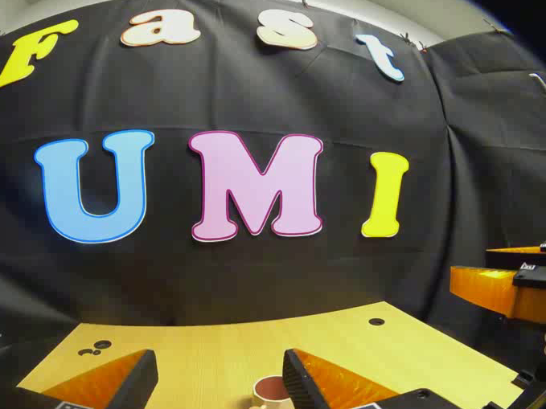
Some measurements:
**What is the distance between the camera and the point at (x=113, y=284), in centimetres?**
Depth: 56.7 centimetres.

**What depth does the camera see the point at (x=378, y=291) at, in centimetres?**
Approximately 83.0 centimetres.

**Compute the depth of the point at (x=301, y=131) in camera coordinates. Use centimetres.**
Close to 68.1 centimetres.

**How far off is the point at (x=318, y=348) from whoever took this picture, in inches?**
Somewhere near 22.4 inches.

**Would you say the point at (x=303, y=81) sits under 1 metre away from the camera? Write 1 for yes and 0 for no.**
1

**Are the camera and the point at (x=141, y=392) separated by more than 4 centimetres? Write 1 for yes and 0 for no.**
1

